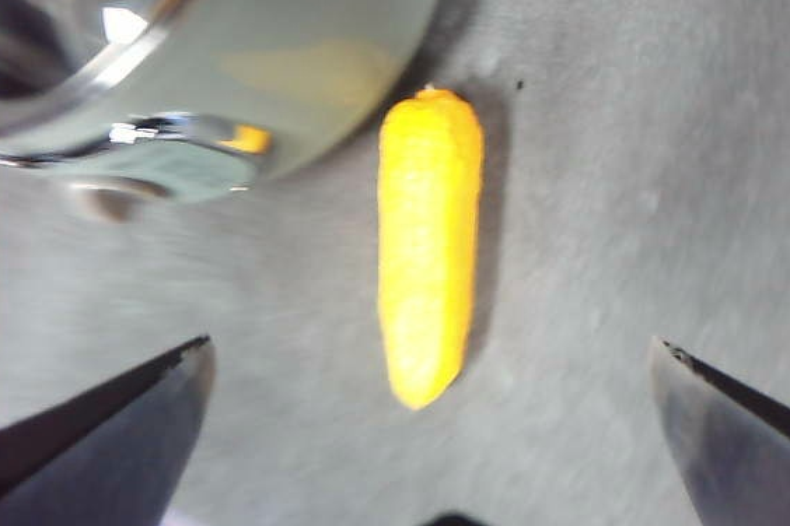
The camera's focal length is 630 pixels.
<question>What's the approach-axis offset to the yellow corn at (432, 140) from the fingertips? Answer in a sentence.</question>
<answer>The yellow corn at (432, 140) lies ahead of the gripper tips, along the gripper axis, by 154 mm.</answer>
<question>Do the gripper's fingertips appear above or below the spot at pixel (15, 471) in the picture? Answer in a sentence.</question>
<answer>The gripper's fingertips appear above the spot at pixel (15, 471) in the picture.</answer>
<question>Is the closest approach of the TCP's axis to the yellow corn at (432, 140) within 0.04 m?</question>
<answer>Yep.</answer>
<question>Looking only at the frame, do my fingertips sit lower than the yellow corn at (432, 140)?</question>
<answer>Yep.</answer>
